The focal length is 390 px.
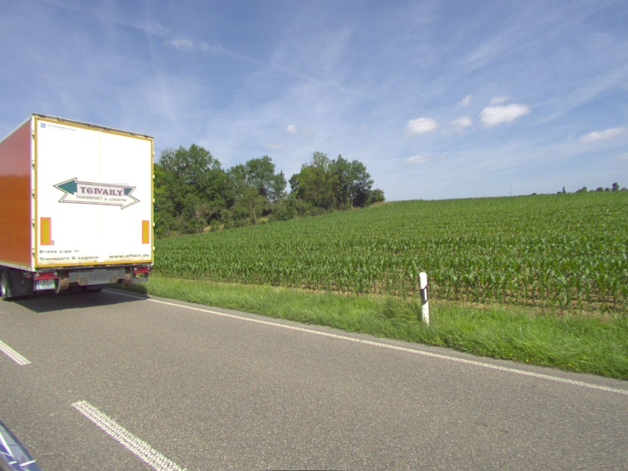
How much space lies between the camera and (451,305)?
954 centimetres

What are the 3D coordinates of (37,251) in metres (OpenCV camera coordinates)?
(-5.38, 0.31, 7.51)

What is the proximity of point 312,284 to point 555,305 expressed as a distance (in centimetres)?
651

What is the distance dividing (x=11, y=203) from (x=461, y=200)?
76893mm

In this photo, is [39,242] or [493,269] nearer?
[39,242]

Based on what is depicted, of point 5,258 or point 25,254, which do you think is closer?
point 25,254

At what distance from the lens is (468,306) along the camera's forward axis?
9151 mm

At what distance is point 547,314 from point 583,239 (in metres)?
10.5

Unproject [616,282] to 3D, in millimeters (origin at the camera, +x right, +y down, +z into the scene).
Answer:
(6295, 941, 8298)

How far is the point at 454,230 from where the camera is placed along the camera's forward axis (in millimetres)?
24068

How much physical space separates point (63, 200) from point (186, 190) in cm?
241

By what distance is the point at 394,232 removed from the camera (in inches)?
1136

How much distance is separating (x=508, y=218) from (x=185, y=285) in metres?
28.7

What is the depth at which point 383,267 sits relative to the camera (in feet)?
45.3

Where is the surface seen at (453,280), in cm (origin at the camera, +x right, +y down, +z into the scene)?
(377, 117, 1068)

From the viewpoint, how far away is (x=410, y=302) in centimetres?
1026

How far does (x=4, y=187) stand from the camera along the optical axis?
9454 millimetres

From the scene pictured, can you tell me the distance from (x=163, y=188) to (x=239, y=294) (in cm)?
389

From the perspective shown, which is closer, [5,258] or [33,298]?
[33,298]

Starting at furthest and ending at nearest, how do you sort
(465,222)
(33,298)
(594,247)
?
(465,222) → (594,247) → (33,298)

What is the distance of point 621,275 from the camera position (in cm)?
891

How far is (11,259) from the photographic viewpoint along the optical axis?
29.2 ft

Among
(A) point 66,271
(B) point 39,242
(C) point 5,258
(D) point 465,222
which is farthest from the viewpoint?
(D) point 465,222
